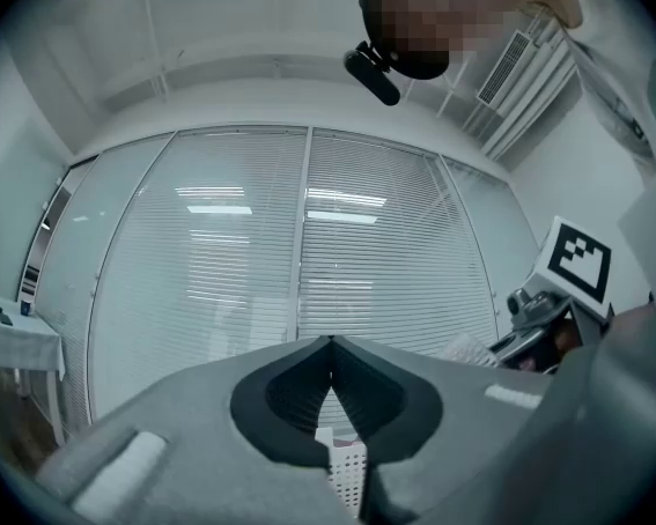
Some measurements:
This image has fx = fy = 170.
nearer the camera? the spot at x=467, y=202 or the spot at x=437, y=301
Pretty sure it's the spot at x=437, y=301.

nearer the camera? the spot at x=238, y=318 or the spot at x=358, y=130
Pretty sure it's the spot at x=238, y=318.

nearer the camera? the spot at x=312, y=248 or the spot at x=323, y=184
Pretty sure it's the spot at x=312, y=248.

Kindly provide the distance between the spot at x=437, y=301 and the spot at x=238, y=318.
My estimate is 35.7 inches.

depth of the spot at x=452, y=287
It's 31.9 inches away.

how far between the spot at x=323, y=184 and the spot at x=467, y=202
approx 44.1 inches

